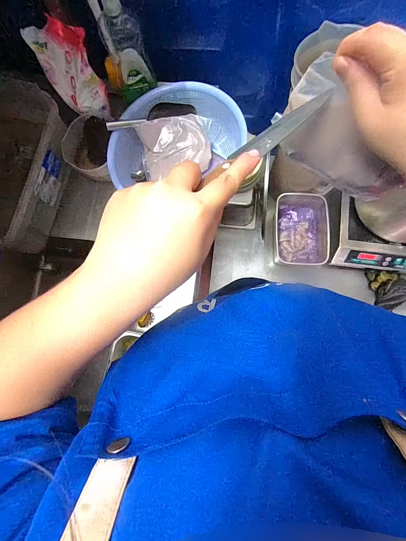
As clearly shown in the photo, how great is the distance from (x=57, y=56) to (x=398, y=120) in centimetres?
69.2

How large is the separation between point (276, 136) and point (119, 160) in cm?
47.8

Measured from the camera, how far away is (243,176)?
0.197 meters

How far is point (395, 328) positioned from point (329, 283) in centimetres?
78.8

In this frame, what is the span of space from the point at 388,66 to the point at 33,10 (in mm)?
715

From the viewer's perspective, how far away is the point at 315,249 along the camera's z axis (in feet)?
3.106

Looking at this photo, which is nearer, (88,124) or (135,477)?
(135,477)

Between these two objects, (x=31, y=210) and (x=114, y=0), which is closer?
(x=114, y=0)

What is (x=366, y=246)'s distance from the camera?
853 mm

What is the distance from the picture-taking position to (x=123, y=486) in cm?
14.8

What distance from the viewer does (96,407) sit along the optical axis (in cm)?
20.3

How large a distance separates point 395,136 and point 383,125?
0.041ft

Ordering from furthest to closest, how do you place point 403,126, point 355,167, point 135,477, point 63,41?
point 63,41, point 355,167, point 403,126, point 135,477

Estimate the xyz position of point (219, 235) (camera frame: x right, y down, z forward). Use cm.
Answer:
(6.5, -13.6, 99.2)

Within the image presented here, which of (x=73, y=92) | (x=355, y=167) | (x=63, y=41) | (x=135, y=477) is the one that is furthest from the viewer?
(x=73, y=92)

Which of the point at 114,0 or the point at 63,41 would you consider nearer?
the point at 114,0

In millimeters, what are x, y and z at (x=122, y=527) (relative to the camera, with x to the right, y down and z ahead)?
(-43, 135, 136)

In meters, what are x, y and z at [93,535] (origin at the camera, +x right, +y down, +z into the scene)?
(-0.056, 0.135, 0.131)

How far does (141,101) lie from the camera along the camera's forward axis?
0.623 meters

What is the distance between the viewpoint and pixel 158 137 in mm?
625

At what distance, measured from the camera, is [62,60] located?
566mm

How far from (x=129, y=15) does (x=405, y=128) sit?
22.24 inches

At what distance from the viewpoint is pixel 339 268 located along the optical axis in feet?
3.144
